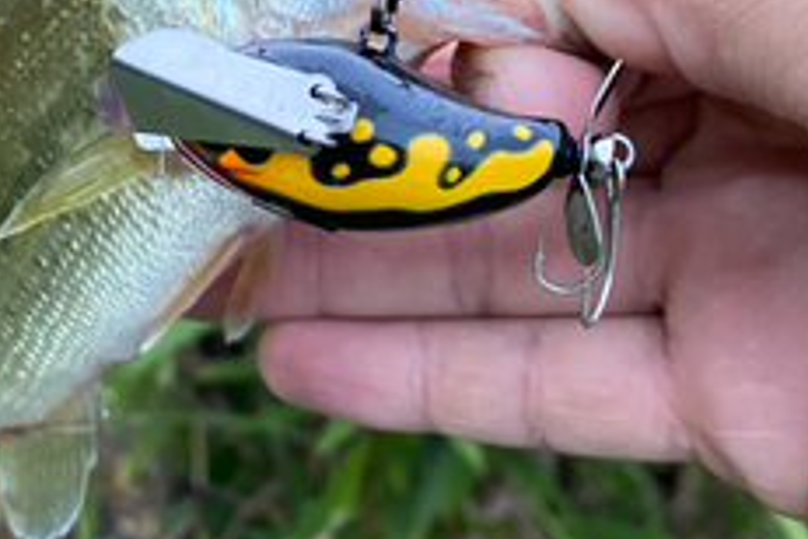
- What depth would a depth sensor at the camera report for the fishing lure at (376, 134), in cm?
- Somewhere near 18.9 cm.
